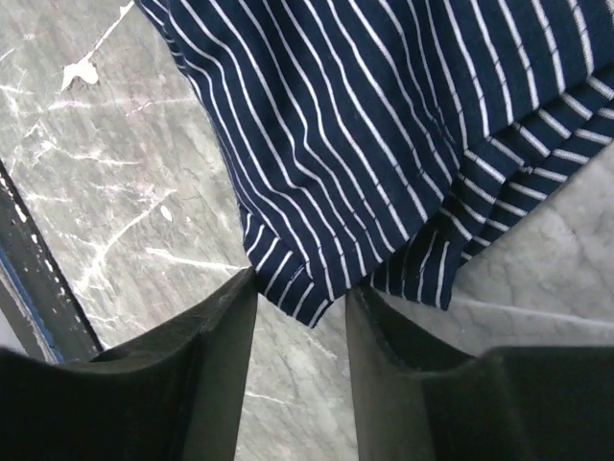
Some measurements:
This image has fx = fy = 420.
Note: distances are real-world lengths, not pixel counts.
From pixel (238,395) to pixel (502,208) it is 0.093 m.
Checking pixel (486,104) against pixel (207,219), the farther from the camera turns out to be pixel (207,219).
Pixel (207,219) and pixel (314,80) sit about 0.099 m from each other.
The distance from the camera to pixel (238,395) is 0.116 m.
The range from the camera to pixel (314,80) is 0.122 m.
